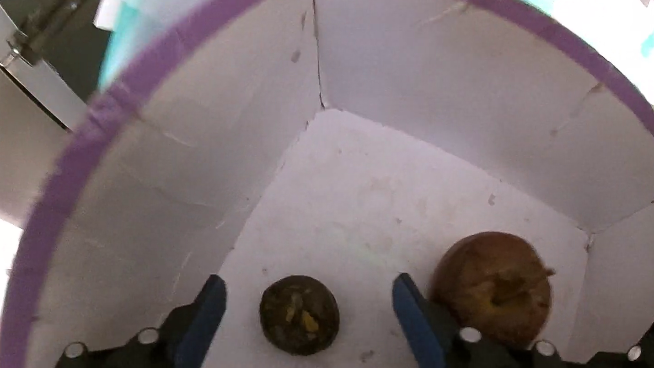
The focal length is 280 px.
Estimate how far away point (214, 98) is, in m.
0.101
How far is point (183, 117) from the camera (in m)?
0.092
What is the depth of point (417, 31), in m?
0.111
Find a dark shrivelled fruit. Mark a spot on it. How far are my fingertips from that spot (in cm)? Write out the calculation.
Where the fingertips would meet: pixel (310, 282), depth ~ 13.1 cm
Dark shrivelled fruit: pixel (298, 321), depth ~ 12.4 cm
Forward = object depth - fingertip depth = 12.4 - 13.1 = -0.7 cm
Right of the fingertips ~ -0.5 cm
Down from the fingertips ~ 1.8 cm
Distance = sqrt(forward**2 + right**2 + down**2) = sqrt((-0.7)**2 + (-0.5)**2 + 1.8**2) = 2.0 cm
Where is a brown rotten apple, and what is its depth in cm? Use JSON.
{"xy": [494, 286], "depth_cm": 9.1}
